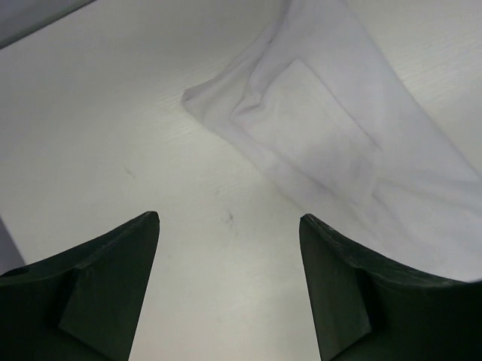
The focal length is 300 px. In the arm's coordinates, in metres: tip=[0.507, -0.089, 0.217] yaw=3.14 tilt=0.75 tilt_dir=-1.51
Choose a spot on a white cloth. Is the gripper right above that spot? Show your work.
White cloth: pixel (312, 101)
Where the gripper would land: (243, 177)
Offset right in the picture ≈ 0.074 m
Offset up in the picture ≈ 0.084 m
Picture right, in the arm's axes = (cos(yaw), sin(yaw)) = (cos(3.14), sin(3.14)) = (-1.000, 0.002)
Picture up, in the arm's axes = (-sin(yaw), cos(yaw)) = (-0.002, -1.000)
Move = offset right · picture right + offset up · picture up = 0.074 · (-1.000, 0.002) + 0.084 · (-0.002, -1.000) = (-0.074, -0.084) m
Target = tip + move = (0.507, -0.089) + (-0.074, -0.084) = (0.433, -0.173) m
Distance to move = √((-0.074)² + (-0.084)²) = 0.112 m
Lined up (within 0.02 m)? 0.112 ≥ 0.02, so no
